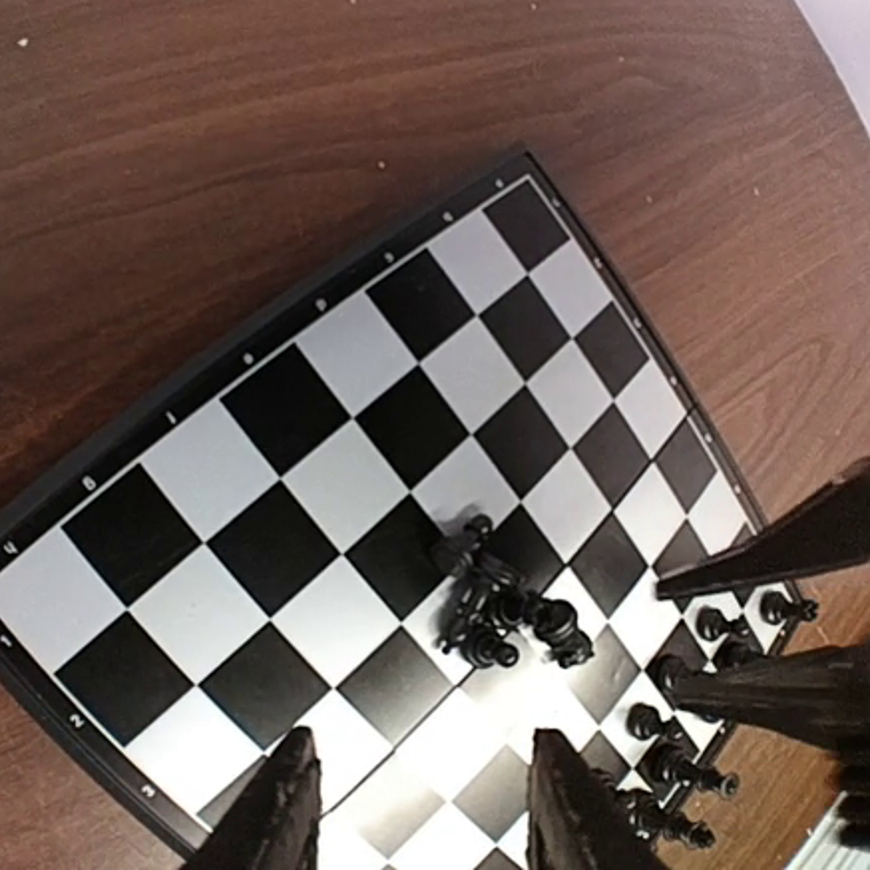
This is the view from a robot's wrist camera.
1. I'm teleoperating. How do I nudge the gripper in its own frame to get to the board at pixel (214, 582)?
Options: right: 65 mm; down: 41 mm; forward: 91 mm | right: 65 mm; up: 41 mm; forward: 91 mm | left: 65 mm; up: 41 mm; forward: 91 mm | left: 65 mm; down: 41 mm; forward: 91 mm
left: 65 mm; down: 41 mm; forward: 91 mm
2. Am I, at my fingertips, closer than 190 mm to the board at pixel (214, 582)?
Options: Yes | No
Yes
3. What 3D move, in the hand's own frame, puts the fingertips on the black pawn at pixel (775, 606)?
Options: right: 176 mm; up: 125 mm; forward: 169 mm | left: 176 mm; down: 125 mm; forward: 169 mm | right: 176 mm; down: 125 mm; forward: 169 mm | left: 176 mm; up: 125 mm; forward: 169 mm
right: 176 mm; down: 125 mm; forward: 169 mm
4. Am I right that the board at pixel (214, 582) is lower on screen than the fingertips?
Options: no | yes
no
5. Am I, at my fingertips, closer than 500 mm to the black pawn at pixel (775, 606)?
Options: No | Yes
Yes
